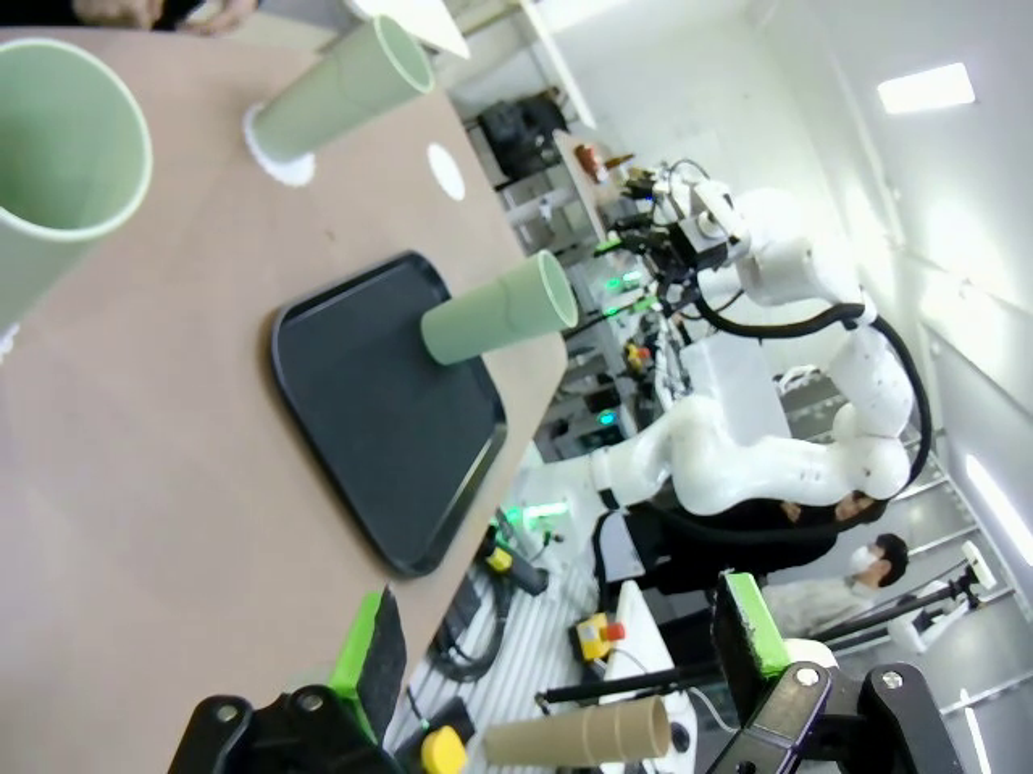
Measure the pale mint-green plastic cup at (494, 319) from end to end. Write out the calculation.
Physical size ≈ 17.7 cm
Edge pixels: (429, 352), (569, 282)
Size in the image = √((569 - 429)² + (352 - 282)²) = 157 px
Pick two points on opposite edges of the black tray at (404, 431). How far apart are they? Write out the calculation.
Physical size ≈ 26.4 cm
Edge pixels: (336, 286), (458, 529)
Size in the image = √((458 - 336)² + (529 - 286)²) = 272 px
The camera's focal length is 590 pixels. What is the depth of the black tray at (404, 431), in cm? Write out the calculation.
Depth = focal length × physical size / size in the image = 590 × 26.4 / 272 = 57.3 cm
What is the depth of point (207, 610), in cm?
30.6
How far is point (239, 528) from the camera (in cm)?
35.3
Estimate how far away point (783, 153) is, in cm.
436.6
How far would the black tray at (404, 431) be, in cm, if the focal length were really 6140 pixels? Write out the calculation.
Depth = focal length × physical size / size in the image = 6140 × 26.4 / 272 = 595.9 cm
